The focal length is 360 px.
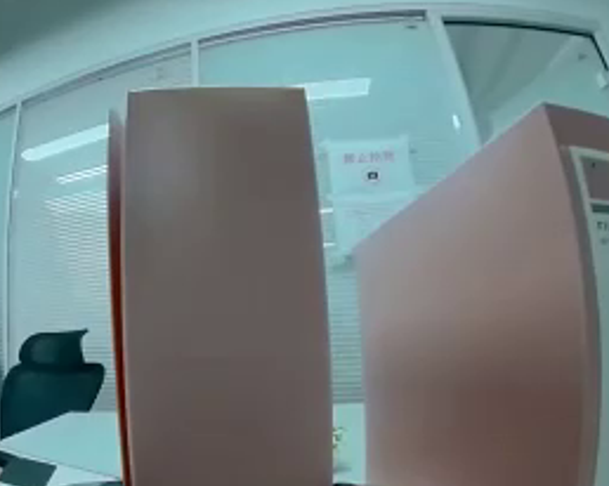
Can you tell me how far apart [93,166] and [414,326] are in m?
1.744

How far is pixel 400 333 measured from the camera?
25.9 cm

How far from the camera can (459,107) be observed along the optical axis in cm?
149.9

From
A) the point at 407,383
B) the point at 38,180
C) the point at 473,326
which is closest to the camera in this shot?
the point at 473,326

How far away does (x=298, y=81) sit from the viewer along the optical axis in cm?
157.5

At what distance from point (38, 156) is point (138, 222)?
2069 millimetres

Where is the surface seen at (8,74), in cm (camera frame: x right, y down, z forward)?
(-179.4, -118.7, 173.8)

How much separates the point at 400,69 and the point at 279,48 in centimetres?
54.5

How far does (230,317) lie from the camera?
0.082m

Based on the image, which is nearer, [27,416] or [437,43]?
[27,416]

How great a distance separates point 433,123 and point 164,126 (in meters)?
1.596

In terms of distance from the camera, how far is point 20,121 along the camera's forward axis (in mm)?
1644

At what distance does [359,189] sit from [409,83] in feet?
1.823

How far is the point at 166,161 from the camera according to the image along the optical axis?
8.7 cm

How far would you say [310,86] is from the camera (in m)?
1.566

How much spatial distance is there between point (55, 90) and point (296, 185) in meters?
2.256

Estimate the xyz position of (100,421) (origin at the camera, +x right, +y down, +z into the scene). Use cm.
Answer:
(-56.6, 49.6, 80.9)

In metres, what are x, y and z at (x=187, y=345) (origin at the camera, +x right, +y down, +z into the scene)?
(-0.027, 0.024, 0.078)

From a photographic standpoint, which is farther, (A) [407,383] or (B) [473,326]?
(A) [407,383]

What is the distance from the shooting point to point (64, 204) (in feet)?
4.929

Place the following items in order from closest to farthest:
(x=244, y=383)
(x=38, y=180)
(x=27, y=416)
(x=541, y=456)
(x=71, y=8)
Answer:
(x=244, y=383)
(x=541, y=456)
(x=27, y=416)
(x=38, y=180)
(x=71, y=8)

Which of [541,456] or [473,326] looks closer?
[541,456]

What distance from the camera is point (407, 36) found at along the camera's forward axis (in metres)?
1.615
